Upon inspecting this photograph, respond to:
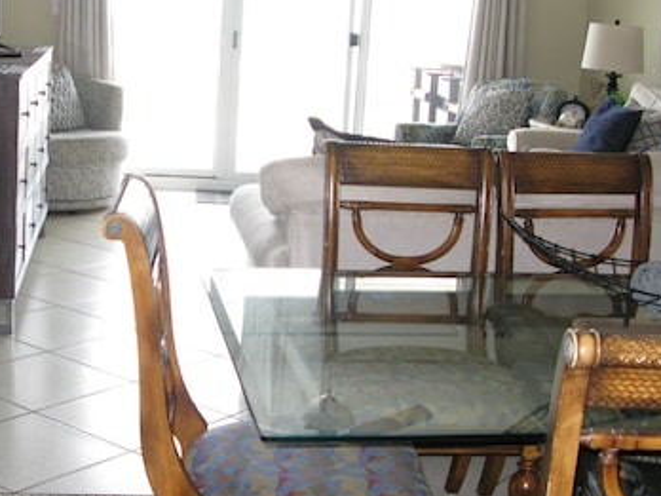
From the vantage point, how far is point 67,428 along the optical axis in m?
3.66

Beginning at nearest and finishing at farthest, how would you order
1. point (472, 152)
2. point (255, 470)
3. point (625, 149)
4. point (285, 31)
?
1. point (255, 470)
2. point (472, 152)
3. point (625, 149)
4. point (285, 31)

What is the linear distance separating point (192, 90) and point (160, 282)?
5.96m

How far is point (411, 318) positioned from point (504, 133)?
16.1 ft

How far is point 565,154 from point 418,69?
5226mm

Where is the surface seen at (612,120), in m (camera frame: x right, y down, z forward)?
(1.33, -0.60, 5.69)

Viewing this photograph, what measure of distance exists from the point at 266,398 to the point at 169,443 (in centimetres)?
21

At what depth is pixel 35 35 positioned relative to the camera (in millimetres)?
7769

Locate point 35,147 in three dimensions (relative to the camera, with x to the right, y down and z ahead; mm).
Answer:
(-1354, -462, 5385)

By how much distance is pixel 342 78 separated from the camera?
835cm

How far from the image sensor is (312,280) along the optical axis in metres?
2.97

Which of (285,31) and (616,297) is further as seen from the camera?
(285,31)

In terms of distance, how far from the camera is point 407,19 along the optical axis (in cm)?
836

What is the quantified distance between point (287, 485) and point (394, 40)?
6.53 metres

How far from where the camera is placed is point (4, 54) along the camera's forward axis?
17.7 ft

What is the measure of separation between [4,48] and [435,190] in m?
2.88

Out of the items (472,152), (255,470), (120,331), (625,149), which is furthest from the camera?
(625,149)

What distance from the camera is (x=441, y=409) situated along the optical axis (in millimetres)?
2105

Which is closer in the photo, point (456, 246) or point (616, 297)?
point (616, 297)

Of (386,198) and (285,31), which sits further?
(285,31)

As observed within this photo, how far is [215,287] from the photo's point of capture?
9.20ft

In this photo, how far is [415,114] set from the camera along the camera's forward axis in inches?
338

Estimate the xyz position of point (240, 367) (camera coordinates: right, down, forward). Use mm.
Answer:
(-170, 225, 2226)
